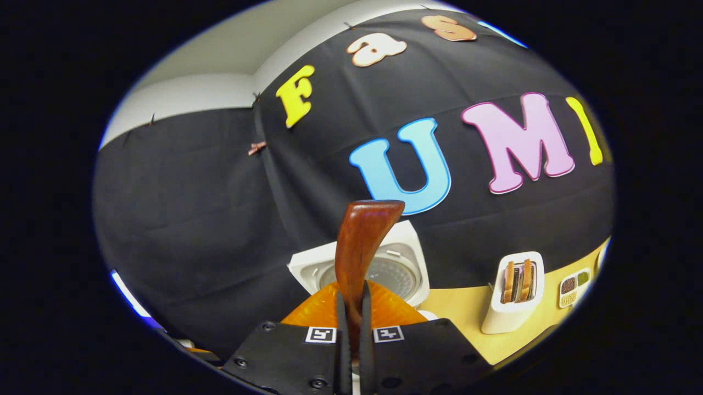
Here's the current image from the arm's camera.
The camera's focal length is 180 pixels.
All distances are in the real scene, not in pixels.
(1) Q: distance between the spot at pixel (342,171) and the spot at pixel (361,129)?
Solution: Roughly 19.6 cm.
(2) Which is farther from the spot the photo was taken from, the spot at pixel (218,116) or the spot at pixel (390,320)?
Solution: The farther one is the spot at pixel (218,116).
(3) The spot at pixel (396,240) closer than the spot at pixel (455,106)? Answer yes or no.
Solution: yes
